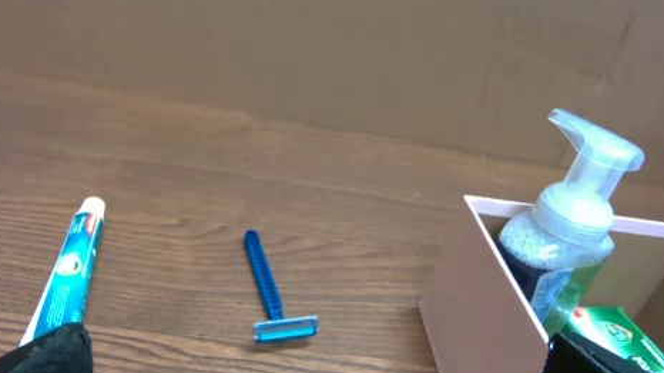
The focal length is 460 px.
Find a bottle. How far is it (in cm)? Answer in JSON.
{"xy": [556, 245], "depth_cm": 26.9}
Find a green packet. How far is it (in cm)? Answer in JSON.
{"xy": [600, 323], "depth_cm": 33.3}
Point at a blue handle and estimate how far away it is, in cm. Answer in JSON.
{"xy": [261, 269], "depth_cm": 35.1}
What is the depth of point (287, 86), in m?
0.594
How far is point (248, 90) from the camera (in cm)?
59.8
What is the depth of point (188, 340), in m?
0.291
